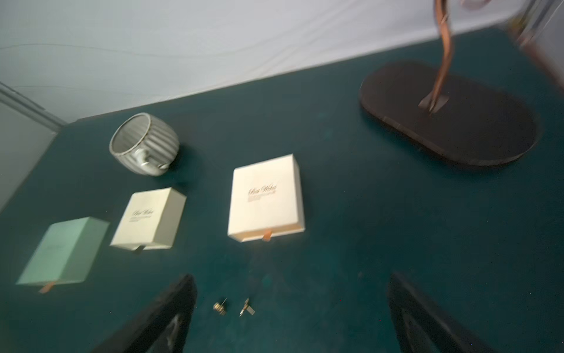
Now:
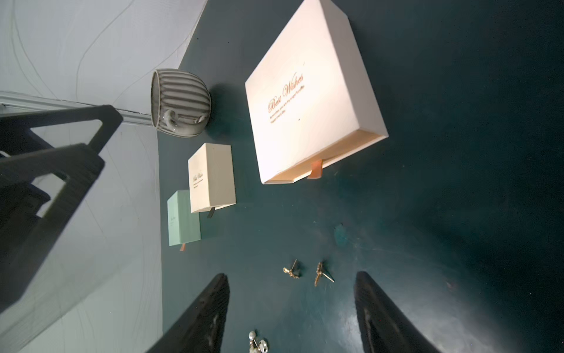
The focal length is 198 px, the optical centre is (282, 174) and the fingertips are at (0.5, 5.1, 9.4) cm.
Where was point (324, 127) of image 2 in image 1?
[279, 215]
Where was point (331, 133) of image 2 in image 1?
[282, 219]
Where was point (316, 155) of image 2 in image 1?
[270, 227]
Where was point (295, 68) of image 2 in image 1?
[272, 181]
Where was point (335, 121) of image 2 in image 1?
[286, 214]
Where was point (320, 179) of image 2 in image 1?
[267, 242]
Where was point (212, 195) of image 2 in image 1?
[157, 233]
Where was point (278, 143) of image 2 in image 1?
[248, 214]
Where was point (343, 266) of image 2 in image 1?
[262, 302]
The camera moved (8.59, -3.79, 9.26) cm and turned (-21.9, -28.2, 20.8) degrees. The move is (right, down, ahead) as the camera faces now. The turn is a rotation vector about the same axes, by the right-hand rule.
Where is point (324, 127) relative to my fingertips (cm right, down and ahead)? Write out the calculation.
In image 1: (279, 215)
Lens distortion: small
Without the rotation = (279, 215) rotated by (21.9, 28.2, -20.8) degrees = (386, 117)
Parallax in x = 386 - 324 = 62 px
Pixels from centre = 386 - 282 = 104 px
Depth = (focal length * move right - pixels from centre * move ahead) / parallax = (198 * 8.59 - 104 * 9.26) / 62 = (1700.82 - 963.04) / 62 = 737.78 / 62 = 11.9 cm
Right of the camera: about 2.5 cm
Down from the camera: about -2.6 cm
Offset = (right, down, depth) - fingertips = (2.5, -2.6, 11.9) - (0.5, 5.1, 9.4) = (2.0, -7.7, 2.5) cm
If I closed now, would that point be between the fingertips? no
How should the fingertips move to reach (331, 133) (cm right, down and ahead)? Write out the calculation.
In image 1: (282, 219)
Lens distortion: small
Without the rotation = (282, 219) rotated by (21.9, 28.2, -20.8) degrees = (391, 120)
Parallax in x = 391 - 331 = 60 px
Pixels from centre = 391 - 282 = 109 px
Depth = (focal length * move right - pixels from centre * move ahead) / parallax = (198 * 8.59 - 109 * 9.26) / 60 = (1700.82 - 1009.34) / 60 = 691.48 / 60 = 11.5 cm
Right of the camera: about 2.8 cm
Down from the camera: about -2.2 cm
Offset = (right, down, depth) - fingertips = (2.8, -2.2, 11.5) - (0.5, 5.1, 9.4) = (2.3, -7.3, 2.1) cm
If I closed now, would that point be between the fingertips? no
